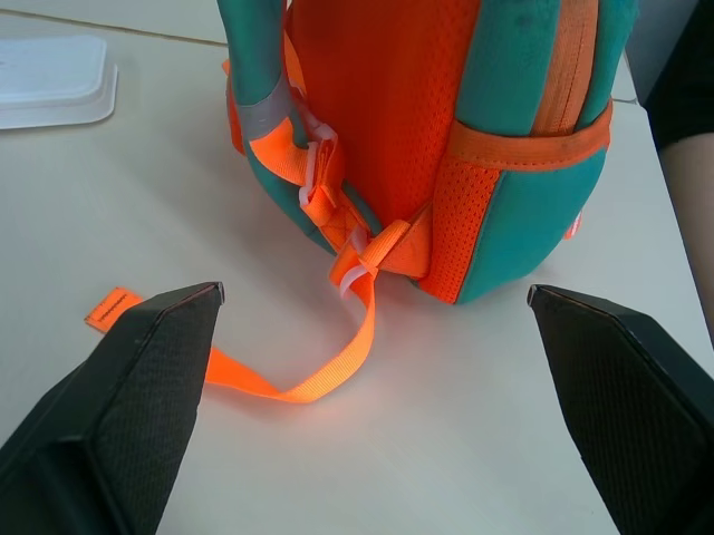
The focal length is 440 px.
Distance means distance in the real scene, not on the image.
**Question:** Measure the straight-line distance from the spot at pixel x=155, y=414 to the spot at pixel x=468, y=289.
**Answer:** 15.3 centimeters

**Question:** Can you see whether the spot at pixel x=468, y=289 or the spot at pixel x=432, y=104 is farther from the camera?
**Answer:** the spot at pixel x=468, y=289

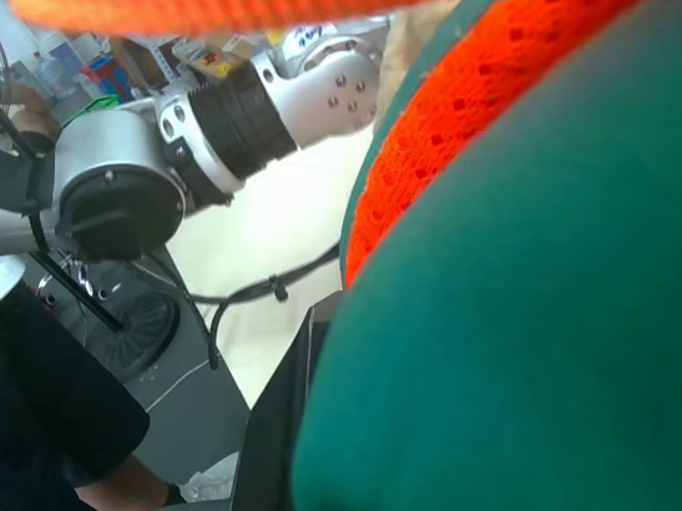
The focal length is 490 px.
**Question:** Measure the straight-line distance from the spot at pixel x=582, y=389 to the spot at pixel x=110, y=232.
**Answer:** 25.3 centimeters

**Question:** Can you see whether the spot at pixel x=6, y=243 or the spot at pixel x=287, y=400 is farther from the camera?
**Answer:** the spot at pixel x=6, y=243

